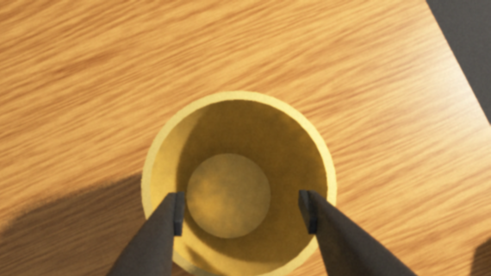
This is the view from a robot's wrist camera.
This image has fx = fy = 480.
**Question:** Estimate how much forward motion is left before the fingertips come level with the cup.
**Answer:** 3.1 in in the pointing direction.

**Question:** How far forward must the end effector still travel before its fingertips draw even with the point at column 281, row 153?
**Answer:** Around 2.1 in forward.

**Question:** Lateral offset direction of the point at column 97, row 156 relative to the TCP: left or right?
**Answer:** That's left.

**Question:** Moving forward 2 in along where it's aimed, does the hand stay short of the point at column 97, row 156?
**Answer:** yes

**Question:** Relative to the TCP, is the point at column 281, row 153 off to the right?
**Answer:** yes

